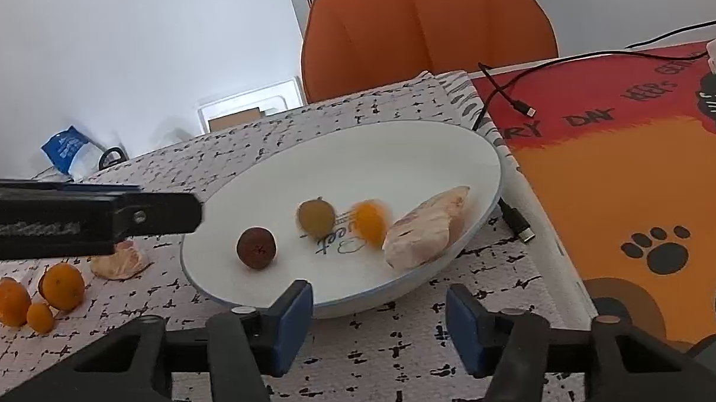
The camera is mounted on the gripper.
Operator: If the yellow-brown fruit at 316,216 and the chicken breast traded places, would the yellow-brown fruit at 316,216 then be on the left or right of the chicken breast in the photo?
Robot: right
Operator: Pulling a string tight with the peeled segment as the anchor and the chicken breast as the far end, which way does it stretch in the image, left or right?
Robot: right
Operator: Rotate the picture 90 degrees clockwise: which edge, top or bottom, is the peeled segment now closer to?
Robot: top
